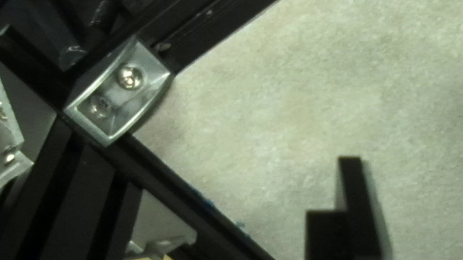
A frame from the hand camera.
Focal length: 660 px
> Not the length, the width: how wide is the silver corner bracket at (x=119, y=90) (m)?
Somewhere near 0.023 meters.
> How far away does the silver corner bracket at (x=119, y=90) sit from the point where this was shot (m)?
The camera is 0.226 meters from the silver corner bracket at (x=119, y=90).
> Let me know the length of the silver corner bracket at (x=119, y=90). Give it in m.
About 0.034 meters.
